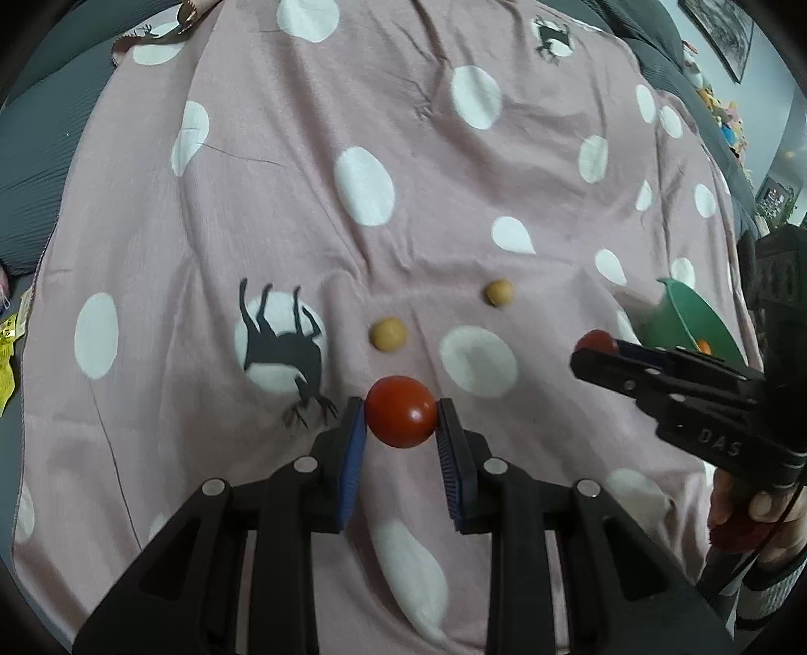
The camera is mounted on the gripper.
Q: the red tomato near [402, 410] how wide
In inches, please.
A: 1.0
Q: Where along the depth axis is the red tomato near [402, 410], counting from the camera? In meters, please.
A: 0.108
